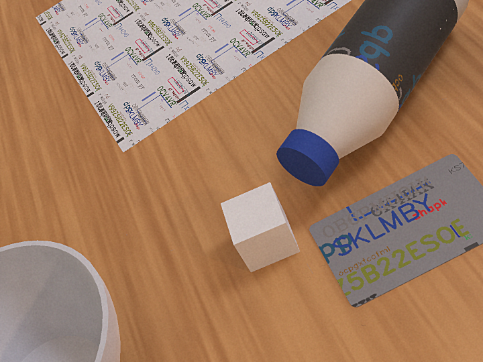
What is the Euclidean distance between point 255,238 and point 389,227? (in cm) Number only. 7
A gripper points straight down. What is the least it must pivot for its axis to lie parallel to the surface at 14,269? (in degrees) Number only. 15
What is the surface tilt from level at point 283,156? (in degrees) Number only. 90
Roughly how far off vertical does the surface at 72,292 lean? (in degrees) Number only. 28
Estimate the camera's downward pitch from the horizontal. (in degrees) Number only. 48
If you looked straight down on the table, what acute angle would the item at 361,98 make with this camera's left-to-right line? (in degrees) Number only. 54
